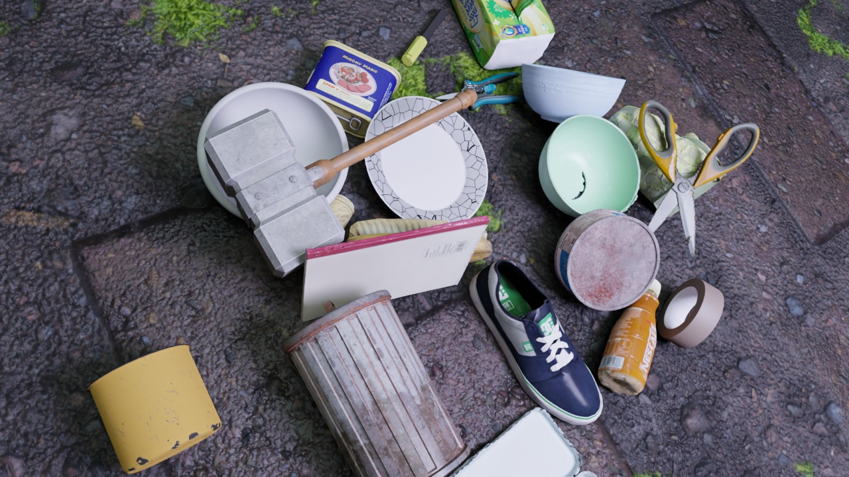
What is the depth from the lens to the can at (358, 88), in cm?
83.0
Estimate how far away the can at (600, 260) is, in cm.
81.1
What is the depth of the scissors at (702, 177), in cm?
83.7
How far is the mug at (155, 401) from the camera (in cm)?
61.0
